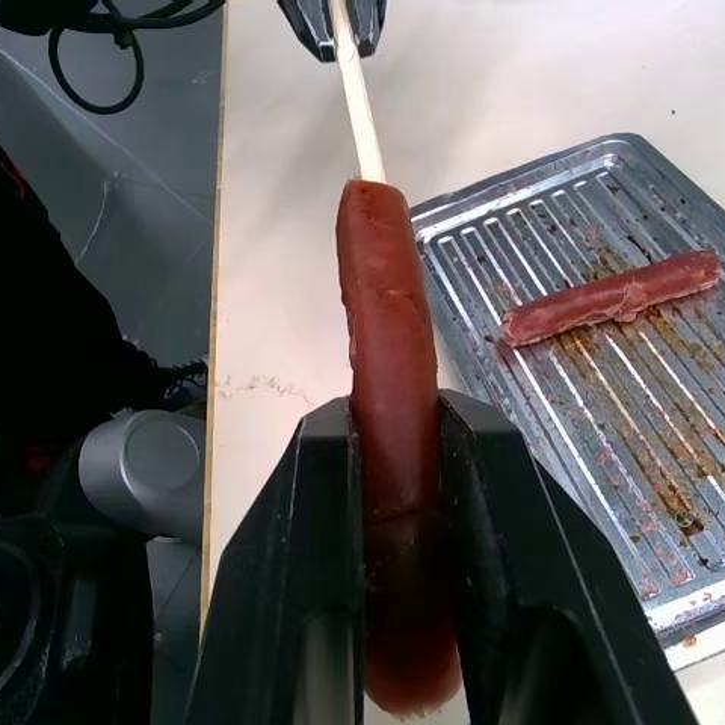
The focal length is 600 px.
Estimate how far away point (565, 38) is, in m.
0.375
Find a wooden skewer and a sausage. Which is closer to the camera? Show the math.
Wooden skewer: pixel (348, 53), depth ≈ 13.1 cm
Sausage: pixel (615, 298), depth ≈ 24.2 cm
Depths: 13.1 < 24.2
Answer: wooden skewer
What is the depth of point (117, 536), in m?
0.403
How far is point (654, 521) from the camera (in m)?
0.215
